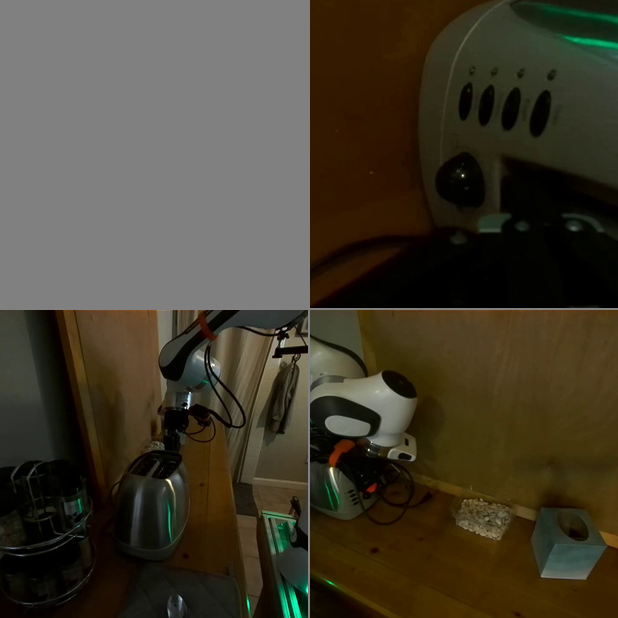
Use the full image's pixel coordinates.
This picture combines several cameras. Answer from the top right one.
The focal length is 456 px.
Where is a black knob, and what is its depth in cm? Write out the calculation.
Location: (462, 181)
Opposite edges: (460, 153), (460, 206)
Span in the image = 206 − 153 = 53 px
Actual span ≈ 2.4 cm
Depth = focal length × actual span ÷ span in the image = 456 × 2.4 ÷ 53 = 20.6 cm
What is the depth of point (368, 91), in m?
0.246
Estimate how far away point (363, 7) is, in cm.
23.4
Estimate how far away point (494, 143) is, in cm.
19.1
